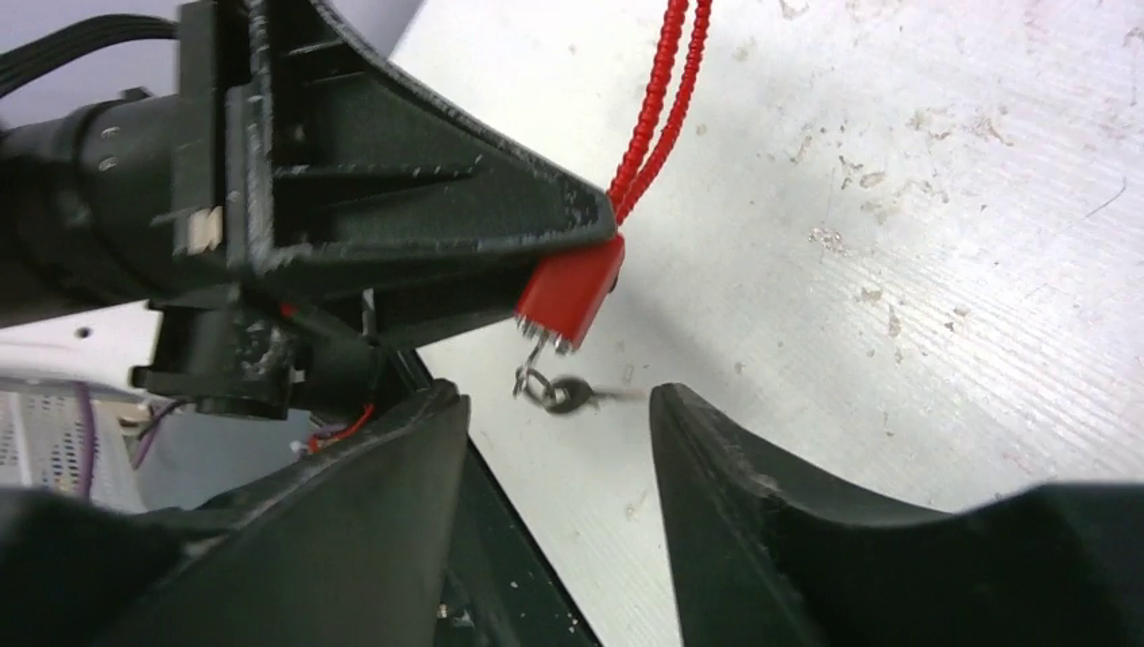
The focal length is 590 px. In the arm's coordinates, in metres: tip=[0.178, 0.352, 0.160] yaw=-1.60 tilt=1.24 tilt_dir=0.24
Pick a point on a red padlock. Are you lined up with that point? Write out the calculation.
Red padlock: pixel (572, 290)
Where the gripper would land if lowered vertically: (768, 438)
Error right in the image ≈ 0.009 m (measured in the arm's xy plane; from this camera angle, the point appears left of the landing spot)
Error up in the image ≈ 0.024 m
Image right, in the arm's axes = (cos(yaw), sin(yaw)) = (cos(-1.60), sin(-1.60)) = (-0.029, -1.000)
Image up, in the arm's axes = (-sin(yaw), cos(yaw)) = (1.000, -0.029)
Move = error right × image right + error up × image up = 0.009 × (-0.029, -1.000) + 0.024 × (1.000, -0.029) = (0.024, -0.010) m
Target = tip + move = (0.178, 0.352) + (0.024, -0.010) = (0.202, 0.342) m
Length of the move = √(0.024² + (-0.010)²) = 0.026 m
Lined up (within 0.02 m)? 0.026 ≥ 0.02, so no
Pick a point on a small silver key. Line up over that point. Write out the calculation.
Small silver key: pixel (567, 394)
Where the gripper would land if lowered vertically: (768, 438)
Error right in the image ≈ -0.117 m
Error up in the image ≈ 0.032 m
Image right, in the arm's axes = (cos(yaw), sin(yaw)) = (cos(-1.60), sin(-1.60)) = (-0.029, -1.000)
Image up, in the arm's axes = (-sin(yaw), cos(yaw)) = (1.000, -0.029)
Move = error right × image right + error up × image up = -0.117 × (-0.029, -1.000) + 0.032 × (1.000, -0.029) = (0.035, 0.116) m
Target = tip + move = (0.178, 0.352) + (0.035, 0.116) = (0.213, 0.468) m
Length of the move = √(0.035² + 0.116²) = 0.121 m
Lined up before moving (within 0.02 m)? 0.121 ≥ 0.02, so no
